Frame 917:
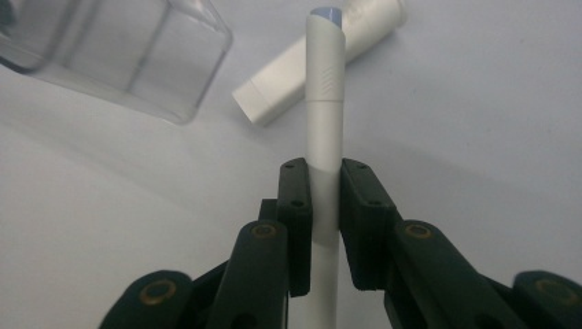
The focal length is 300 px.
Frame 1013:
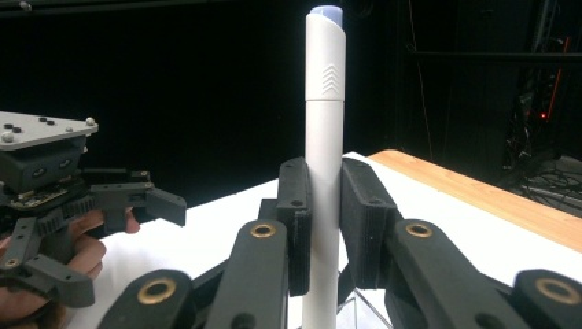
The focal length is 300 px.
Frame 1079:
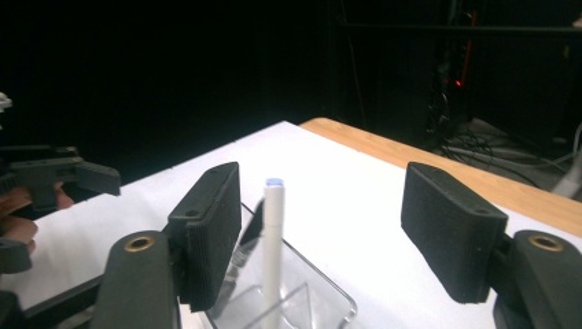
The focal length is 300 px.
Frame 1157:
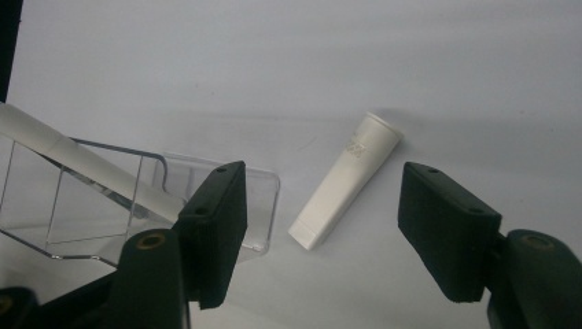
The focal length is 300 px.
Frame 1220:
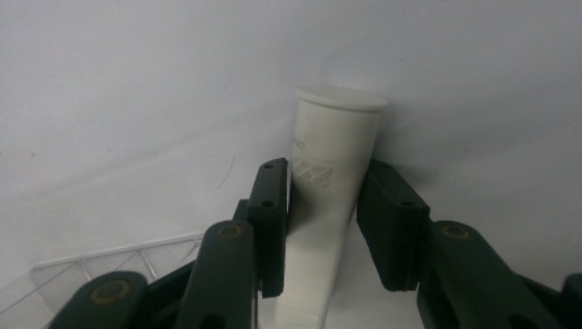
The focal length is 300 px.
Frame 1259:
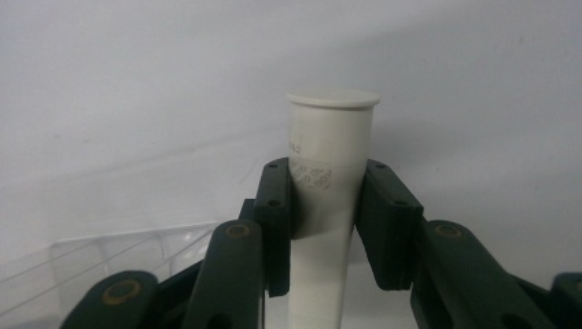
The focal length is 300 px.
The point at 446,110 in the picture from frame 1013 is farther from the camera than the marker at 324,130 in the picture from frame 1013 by 1.333 m.
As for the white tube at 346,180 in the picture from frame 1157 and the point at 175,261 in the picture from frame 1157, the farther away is the white tube at 346,180 in the picture from frame 1157.
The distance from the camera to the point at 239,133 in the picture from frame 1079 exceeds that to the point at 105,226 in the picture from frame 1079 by 0.631 m.
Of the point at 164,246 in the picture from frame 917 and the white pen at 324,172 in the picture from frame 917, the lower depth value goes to the white pen at 324,172 in the picture from frame 917.
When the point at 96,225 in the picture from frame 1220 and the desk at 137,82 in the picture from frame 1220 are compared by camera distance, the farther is the point at 96,225 in the picture from frame 1220.
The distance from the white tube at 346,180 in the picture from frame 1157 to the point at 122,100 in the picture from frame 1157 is 0.245 m.
